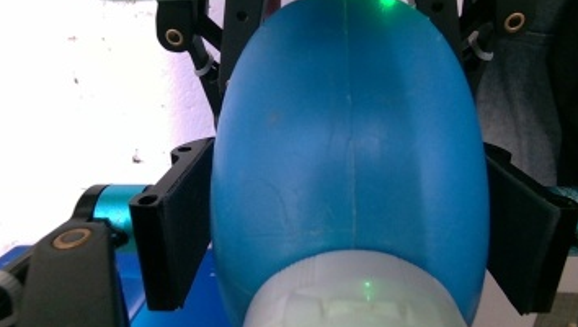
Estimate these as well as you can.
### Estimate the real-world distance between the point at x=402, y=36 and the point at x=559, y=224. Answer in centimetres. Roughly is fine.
5 centimetres

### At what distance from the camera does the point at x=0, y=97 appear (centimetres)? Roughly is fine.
29 centimetres

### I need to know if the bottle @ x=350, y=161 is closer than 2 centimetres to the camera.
no

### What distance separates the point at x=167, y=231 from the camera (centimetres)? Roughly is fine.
7 centimetres

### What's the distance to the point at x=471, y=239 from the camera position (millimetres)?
60 millimetres

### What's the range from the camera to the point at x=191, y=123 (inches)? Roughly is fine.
11 inches

